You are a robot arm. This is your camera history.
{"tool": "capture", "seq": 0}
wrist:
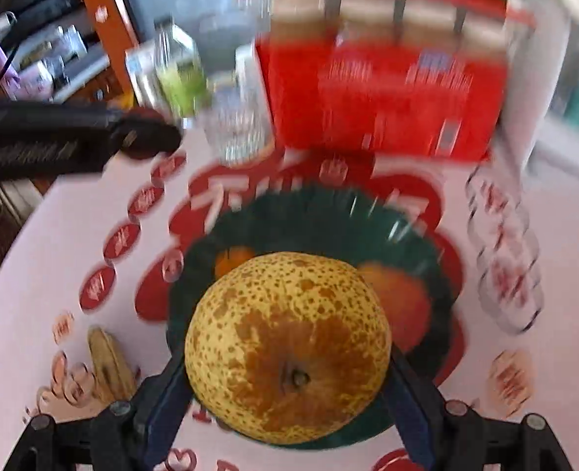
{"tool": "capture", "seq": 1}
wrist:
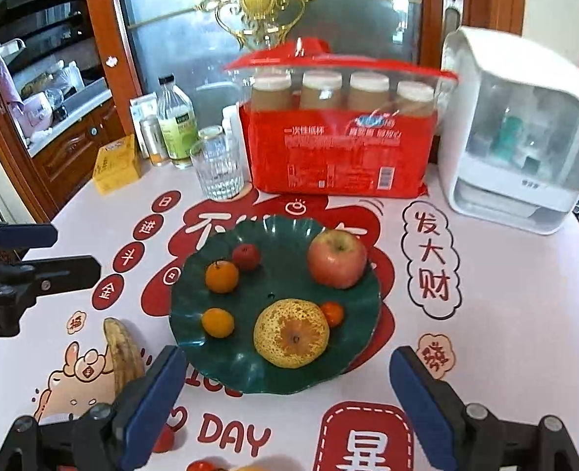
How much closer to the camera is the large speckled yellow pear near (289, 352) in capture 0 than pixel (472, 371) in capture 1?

7.3 inches

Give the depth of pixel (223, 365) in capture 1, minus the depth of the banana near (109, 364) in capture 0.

2.8 inches

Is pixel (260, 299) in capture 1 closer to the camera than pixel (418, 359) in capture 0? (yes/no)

No

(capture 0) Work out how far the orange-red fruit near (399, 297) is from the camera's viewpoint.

7.2 inches

